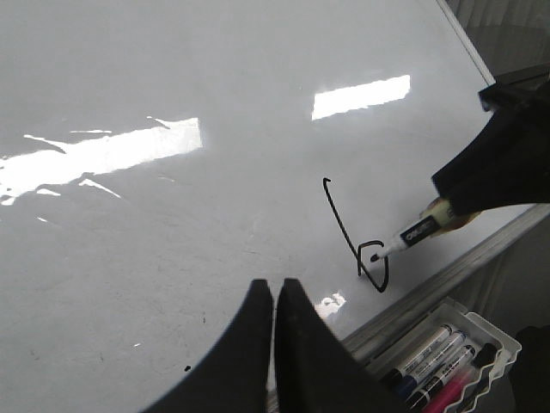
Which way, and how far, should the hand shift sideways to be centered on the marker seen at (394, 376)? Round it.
Maybe 5 inches right.

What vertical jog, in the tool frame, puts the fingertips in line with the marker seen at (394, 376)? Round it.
Shift 11 inches down.

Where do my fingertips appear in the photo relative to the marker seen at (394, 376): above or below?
In the photo, the fingertips are above the marker seen at (394, 376).

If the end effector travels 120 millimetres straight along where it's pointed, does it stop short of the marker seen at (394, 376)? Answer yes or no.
Yes.

